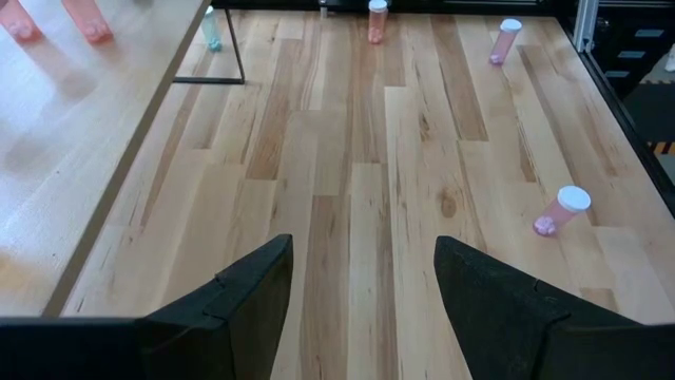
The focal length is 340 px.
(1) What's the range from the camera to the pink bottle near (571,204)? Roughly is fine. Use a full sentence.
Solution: The range from the camera to the pink bottle near (571,204) is 12 in.
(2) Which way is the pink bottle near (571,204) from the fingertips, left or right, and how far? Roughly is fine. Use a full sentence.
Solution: The left-right offset of the pink bottle near (571,204) with respect to the end effector is 8 in to the right.
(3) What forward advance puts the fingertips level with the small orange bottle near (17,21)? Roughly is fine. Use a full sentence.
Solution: The remaining forward travel before the fingers are even with the small orange bottle near (17,21) is 9 in.
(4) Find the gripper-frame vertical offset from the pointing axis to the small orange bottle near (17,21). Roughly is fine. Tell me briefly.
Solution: The gripper should go 4 in up.
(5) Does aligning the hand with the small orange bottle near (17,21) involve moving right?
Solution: No.
